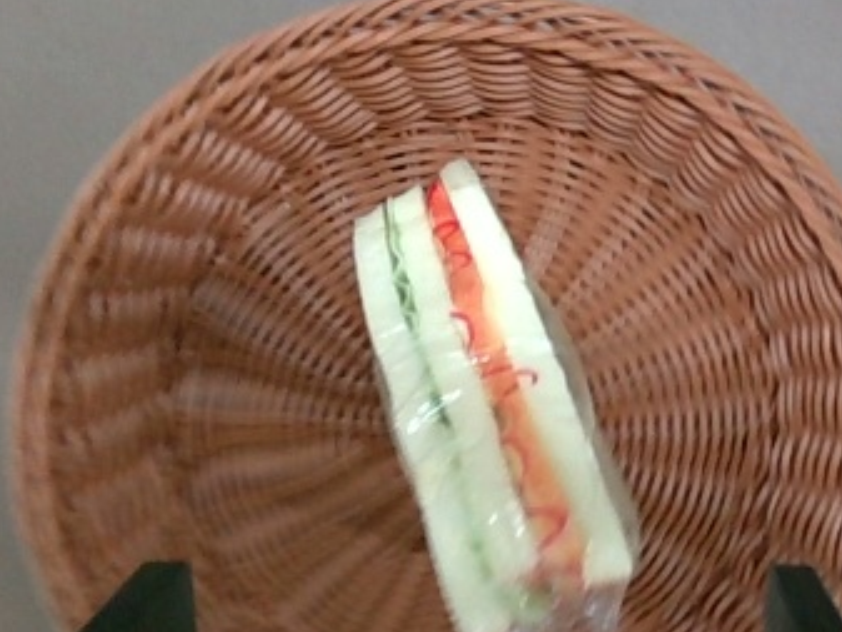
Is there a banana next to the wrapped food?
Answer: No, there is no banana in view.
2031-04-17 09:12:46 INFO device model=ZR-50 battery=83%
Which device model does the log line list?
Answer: ZR-50
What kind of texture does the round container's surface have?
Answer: Woven wicker
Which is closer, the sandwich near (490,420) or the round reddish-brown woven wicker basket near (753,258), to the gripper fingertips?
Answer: sandwich
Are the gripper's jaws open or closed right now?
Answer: Open
